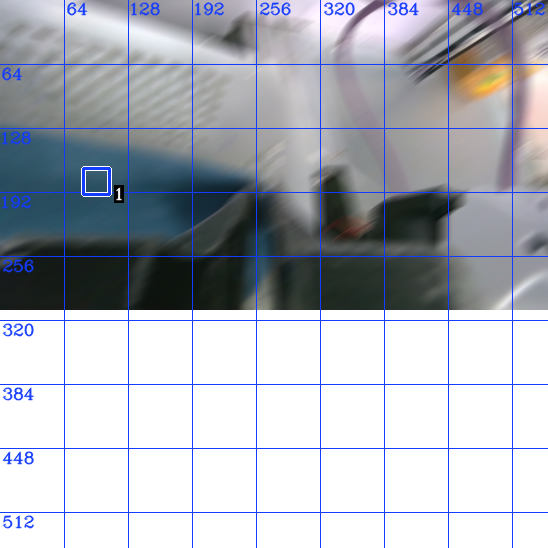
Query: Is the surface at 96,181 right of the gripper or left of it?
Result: Left.
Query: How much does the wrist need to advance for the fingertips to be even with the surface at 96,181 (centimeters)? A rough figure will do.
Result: Roughly 2 centimeters.
